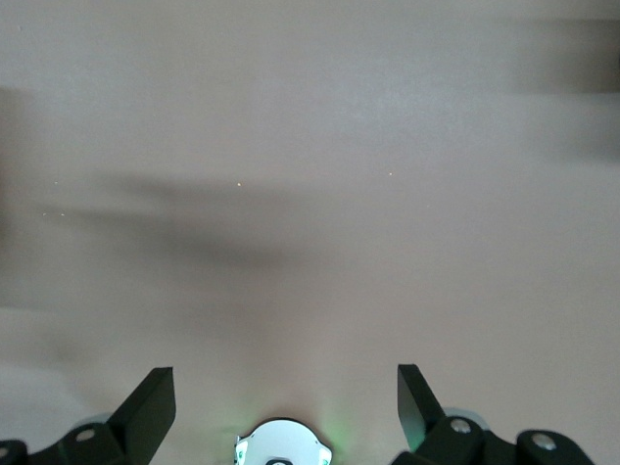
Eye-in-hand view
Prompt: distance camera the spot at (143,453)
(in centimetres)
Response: 12.3 cm

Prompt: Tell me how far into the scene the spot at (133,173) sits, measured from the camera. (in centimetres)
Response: 63.1 cm

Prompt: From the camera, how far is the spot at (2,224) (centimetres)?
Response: 66.5 cm

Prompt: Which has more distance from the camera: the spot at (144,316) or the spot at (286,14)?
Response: the spot at (144,316)

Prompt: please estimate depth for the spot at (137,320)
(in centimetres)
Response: 70.2 cm

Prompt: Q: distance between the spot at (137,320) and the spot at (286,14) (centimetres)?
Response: 58.3 cm

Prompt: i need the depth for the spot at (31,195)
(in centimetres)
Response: 64.8 cm

